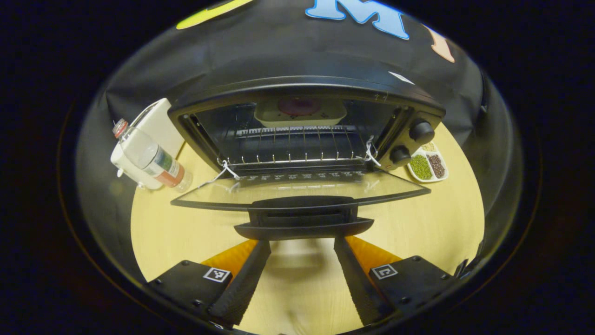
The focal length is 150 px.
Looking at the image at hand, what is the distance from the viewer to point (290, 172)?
0.793 ft

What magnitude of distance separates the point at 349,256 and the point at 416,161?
28.0 centimetres

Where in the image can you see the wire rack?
(297, 146)

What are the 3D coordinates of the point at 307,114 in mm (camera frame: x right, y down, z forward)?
(16, -104, 227)

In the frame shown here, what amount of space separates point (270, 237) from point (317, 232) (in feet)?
0.12

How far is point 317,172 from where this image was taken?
24.1 centimetres

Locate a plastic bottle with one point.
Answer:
(148, 161)

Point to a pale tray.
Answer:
(299,112)

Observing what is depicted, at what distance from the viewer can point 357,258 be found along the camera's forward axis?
85 millimetres

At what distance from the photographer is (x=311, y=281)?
15.5 centimetres

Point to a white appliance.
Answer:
(160, 125)

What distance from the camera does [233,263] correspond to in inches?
3.22

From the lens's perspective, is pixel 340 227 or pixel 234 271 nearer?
pixel 234 271

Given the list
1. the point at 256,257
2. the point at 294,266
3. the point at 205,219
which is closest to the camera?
the point at 256,257

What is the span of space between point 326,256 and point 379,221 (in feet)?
0.34

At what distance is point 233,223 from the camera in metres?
0.21

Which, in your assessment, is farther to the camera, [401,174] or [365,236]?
[401,174]

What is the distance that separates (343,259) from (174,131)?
1.507 feet

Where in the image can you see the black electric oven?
(307,89)

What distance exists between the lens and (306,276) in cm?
16.0

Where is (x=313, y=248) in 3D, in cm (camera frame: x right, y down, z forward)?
(2.2, 12.6, 18.4)

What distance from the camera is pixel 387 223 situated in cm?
19.5
